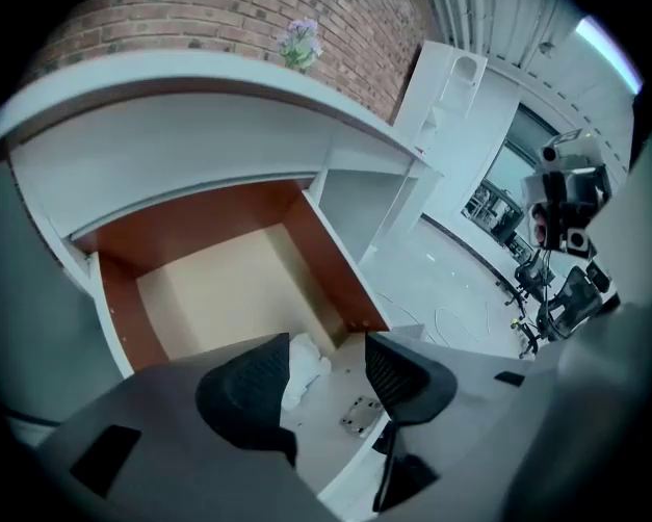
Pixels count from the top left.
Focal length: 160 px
### Camera-to-pixel 326,296 range (millimetres)?
roughly 317 mm

### Tell me if the crumpled paper is nearer to the camera than 440 mm. (Y/N)
Y

### Check whether the distance from the camera to pixel 302,145 exceeds 300 mm. (Y/N)
N

### Is it the case that the drawer located at 337,265 lies farther from the camera than pixel 387,346? (Y/N)
Y

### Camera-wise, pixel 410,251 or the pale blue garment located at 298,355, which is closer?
I can't spot any pale blue garment.

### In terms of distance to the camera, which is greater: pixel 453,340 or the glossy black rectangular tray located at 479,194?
I can't find the glossy black rectangular tray in this picture.

